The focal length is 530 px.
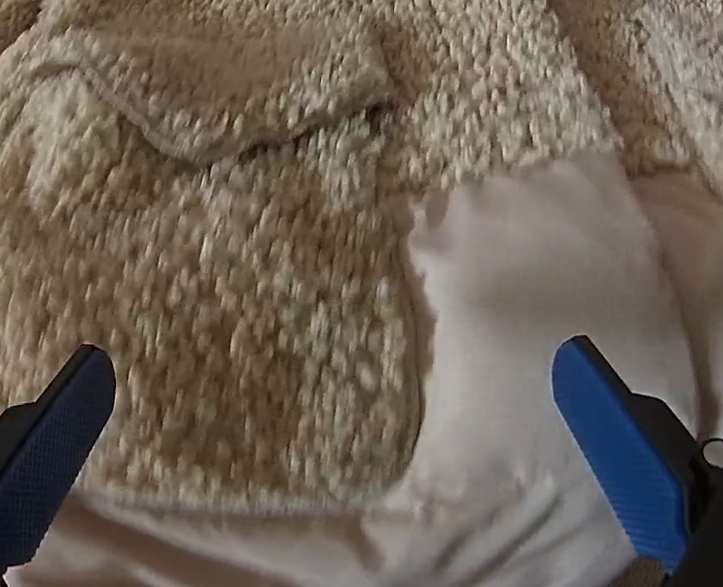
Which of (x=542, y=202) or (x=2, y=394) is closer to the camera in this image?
(x=2, y=394)

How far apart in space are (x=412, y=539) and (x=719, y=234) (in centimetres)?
14.5

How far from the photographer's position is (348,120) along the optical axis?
187mm

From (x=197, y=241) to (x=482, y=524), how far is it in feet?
0.406

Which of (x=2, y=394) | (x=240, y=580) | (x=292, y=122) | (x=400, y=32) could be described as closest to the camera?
(x=2, y=394)

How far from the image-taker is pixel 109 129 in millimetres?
166

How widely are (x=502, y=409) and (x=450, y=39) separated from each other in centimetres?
15.3

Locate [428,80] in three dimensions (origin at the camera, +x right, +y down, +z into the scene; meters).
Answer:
(0.027, -0.083, 0.197)

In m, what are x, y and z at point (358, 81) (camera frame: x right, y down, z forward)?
(-0.001, -0.077, 0.184)

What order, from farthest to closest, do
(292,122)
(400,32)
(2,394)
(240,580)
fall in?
(400,32), (292,122), (240,580), (2,394)

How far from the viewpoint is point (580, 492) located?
14.8 centimetres

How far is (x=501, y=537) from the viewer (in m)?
0.152

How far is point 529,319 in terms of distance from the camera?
6.04 inches

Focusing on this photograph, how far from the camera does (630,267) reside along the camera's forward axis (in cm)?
15.1

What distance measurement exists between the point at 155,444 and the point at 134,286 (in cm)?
4.8

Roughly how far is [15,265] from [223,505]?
98 millimetres

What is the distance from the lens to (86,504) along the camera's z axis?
0.145 meters

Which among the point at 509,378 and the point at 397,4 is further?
the point at 397,4

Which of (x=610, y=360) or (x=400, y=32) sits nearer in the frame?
(x=610, y=360)

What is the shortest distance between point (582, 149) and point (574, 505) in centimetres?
12.1

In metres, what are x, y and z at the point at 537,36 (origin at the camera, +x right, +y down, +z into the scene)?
(0.076, -0.104, 0.195)

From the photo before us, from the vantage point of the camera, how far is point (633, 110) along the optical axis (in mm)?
197

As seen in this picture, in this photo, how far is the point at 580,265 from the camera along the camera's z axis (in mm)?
155
